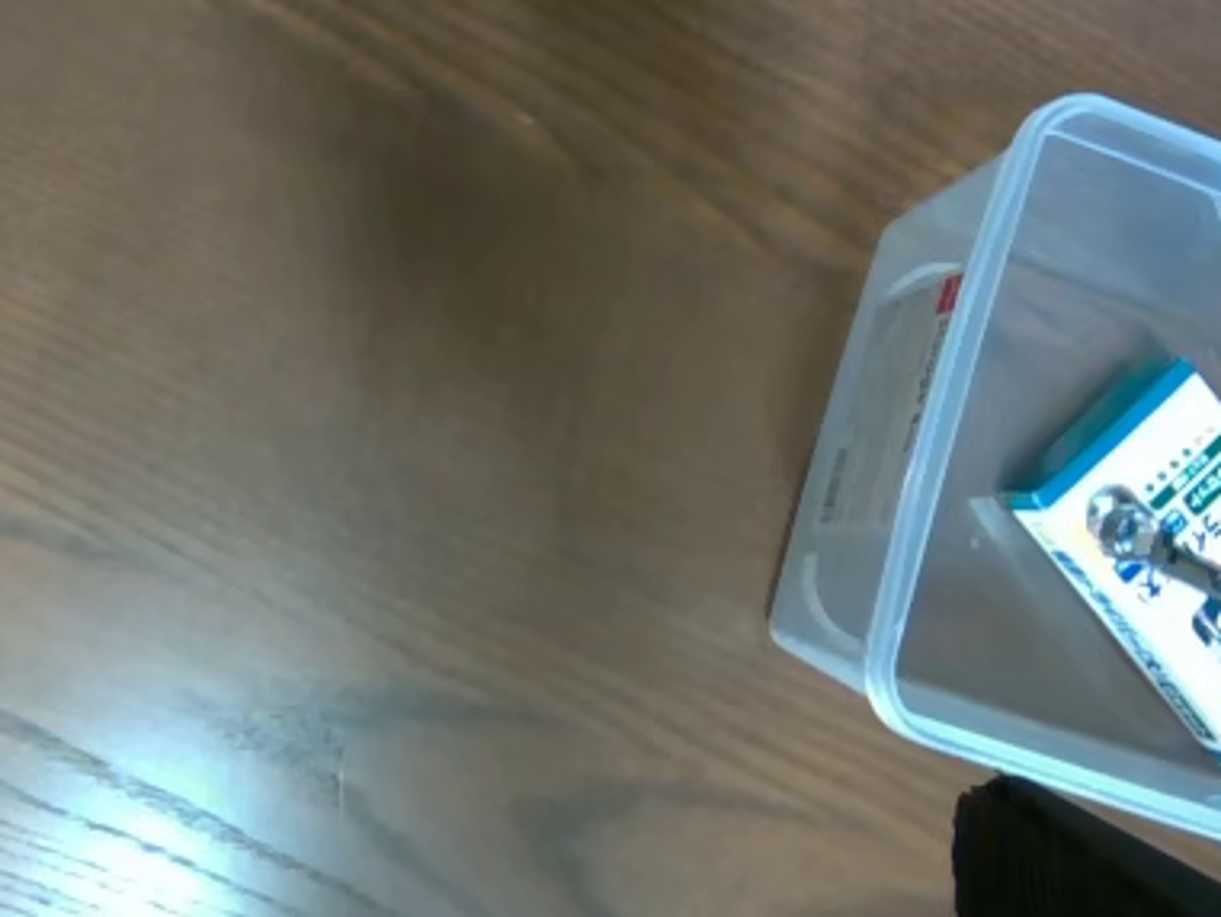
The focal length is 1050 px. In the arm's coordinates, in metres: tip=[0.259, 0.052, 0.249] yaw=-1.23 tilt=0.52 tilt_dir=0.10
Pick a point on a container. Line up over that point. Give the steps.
Container: pixel (1129, 248)
Going straight down, the gripper lands at: (346, 600)
Gap right in the picture ≈ 0.288 m
Gap up in the picture ≈ 0.131 m
Picture right, in the arm's axes = (cos(yaw), sin(yaw)) = (cos(-1.23), sin(-1.23)) = (0.334, -0.942)
Picture up, in the arm's axes = (-sin(yaw), cos(yaw)) = (0.942, 0.334)
Move = gap right × picture right + gap up × picture up = 0.288 × (0.334, -0.942) + 0.131 × (0.942, 0.334) = (0.220, -0.228) m
Goal = tip + move = (0.259, 0.052) + (0.220, -0.228) = (0.479, -0.176) m
Length of the move = √(0.220² + (-0.228)²) = 0.317 m
Already lined up (within 0.02 m)? 0.317 ≥ 0.02, so no
